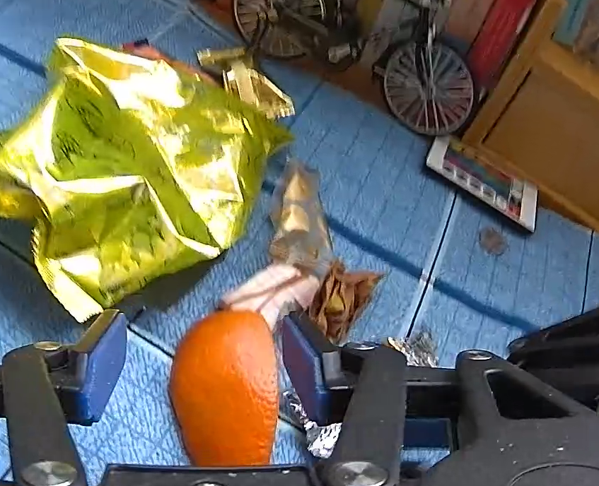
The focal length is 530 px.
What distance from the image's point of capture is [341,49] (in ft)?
1.022

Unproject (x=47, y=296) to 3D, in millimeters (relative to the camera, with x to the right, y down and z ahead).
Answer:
(-104, 24, 203)

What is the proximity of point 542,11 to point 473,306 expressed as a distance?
0.566 feet

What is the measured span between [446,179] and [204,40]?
18.2 centimetres

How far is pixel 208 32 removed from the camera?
0.334m

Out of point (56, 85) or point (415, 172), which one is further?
point (415, 172)

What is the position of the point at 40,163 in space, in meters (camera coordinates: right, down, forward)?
(-0.096, -0.029, 0.179)

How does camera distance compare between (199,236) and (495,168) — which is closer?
(199,236)

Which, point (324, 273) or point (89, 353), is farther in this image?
point (324, 273)

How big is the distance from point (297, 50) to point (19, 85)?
176mm

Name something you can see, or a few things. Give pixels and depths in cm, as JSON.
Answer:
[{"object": "blue mat", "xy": [389, 188], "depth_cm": 30.5}, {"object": "orange peel", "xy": [226, 386], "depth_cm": 18.9}, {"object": "model bicycle", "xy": [353, 32], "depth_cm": 32.0}, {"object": "gold snack bag", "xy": [134, 159], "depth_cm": 22.0}]

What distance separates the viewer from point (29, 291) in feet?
0.659

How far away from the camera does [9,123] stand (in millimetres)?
246

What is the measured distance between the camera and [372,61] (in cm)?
33.1

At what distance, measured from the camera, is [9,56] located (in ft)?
0.899

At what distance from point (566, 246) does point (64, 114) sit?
1.009 feet

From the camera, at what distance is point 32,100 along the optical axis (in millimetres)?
260

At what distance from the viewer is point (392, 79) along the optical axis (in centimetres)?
33.1
